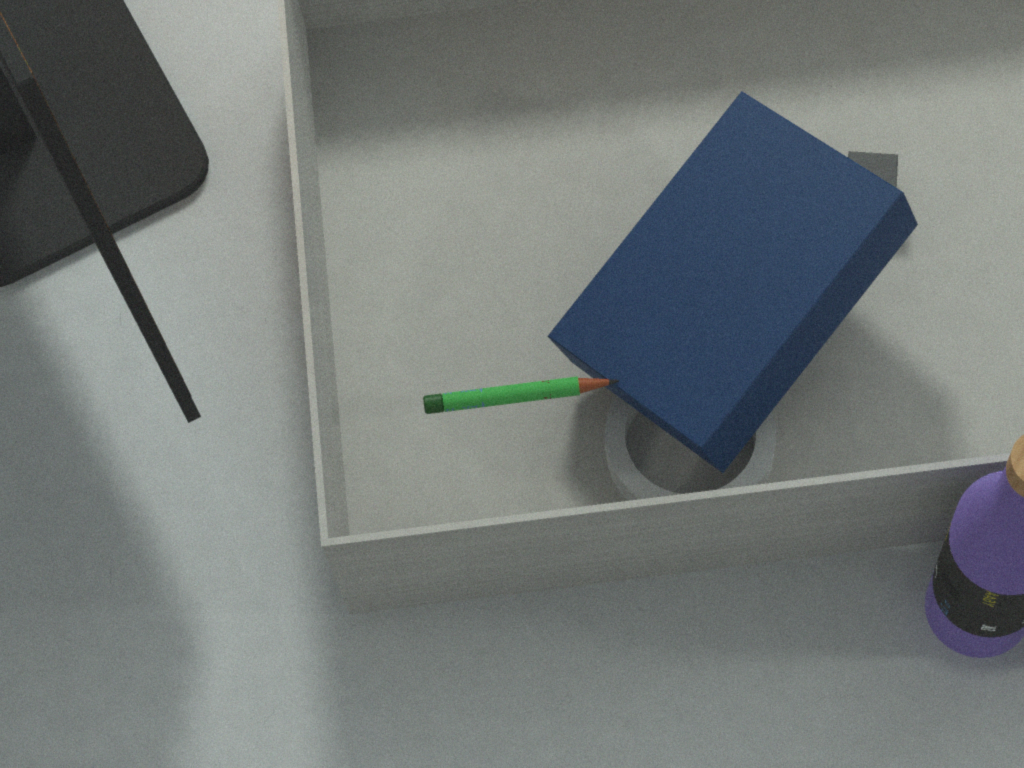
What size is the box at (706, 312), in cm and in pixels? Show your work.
Physical span ≈ 18.4 cm
Edge pixels: (633, 406), (834, 150)
Apparent span = √((834 − 633)² + (406 − 150)²) = 325 px
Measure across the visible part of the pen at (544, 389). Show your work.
Physical span ≈ 10.9 cm
Edge pixels: (424, 405), (618, 380)
Apparent span = √((618 − 424)² + (405 − 380)²) = 196 px
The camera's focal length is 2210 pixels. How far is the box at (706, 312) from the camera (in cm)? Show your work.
Distance = focal length × physical span / apparent span = 2210 × 18.4 / 325 = 125.1 cm
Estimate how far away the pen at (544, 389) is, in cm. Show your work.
Distance = focal length × physical span / apparent span = 2210 × 10.9 / 196 = 122.9 cm
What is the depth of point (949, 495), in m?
1.204
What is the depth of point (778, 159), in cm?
125.3
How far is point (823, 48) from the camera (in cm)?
140.4
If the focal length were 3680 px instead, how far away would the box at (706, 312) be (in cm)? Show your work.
Distance = focal length × physical span / apparent span = 3680 × 18.4 / 325 = 208.3 cm
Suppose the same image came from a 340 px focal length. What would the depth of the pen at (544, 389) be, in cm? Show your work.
Distance = focal length × physical span / apparent span = 340 × 10.9 / 196 = 18.9 cm
